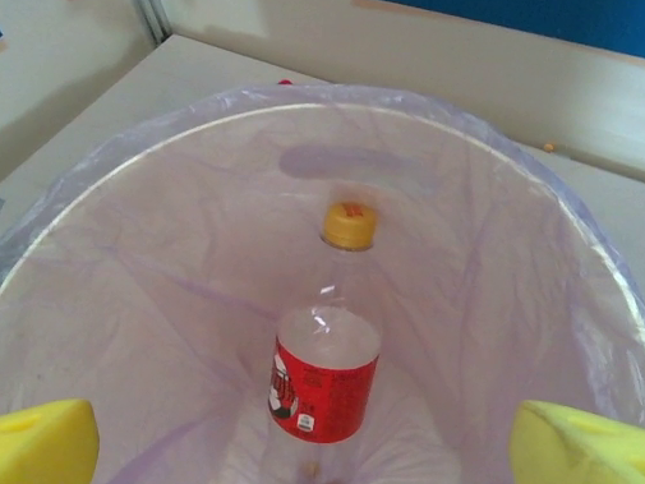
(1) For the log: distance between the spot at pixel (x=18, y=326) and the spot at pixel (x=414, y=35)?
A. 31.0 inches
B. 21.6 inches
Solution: B. 21.6 inches
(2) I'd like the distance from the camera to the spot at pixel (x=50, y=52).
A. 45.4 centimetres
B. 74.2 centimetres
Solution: B. 74.2 centimetres
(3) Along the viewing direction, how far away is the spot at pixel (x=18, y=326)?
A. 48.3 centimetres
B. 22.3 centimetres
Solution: B. 22.3 centimetres
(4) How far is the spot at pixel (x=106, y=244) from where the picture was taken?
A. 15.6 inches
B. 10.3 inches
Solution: B. 10.3 inches
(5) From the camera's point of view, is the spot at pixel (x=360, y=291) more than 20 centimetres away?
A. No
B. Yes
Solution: B. Yes
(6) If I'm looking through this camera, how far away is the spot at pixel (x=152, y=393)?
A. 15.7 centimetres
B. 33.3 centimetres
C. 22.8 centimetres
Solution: B. 33.3 centimetres
